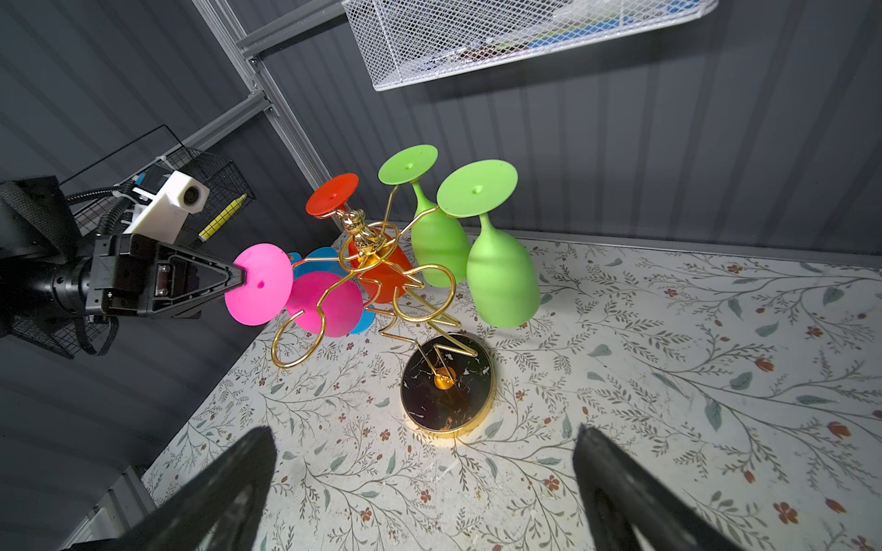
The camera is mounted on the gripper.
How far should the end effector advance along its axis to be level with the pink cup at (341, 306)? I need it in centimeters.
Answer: about 26.8 cm
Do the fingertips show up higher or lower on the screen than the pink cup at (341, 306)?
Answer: lower
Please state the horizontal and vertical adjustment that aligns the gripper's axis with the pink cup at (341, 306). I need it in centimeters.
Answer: left: 10.1 cm / down: 12.8 cm
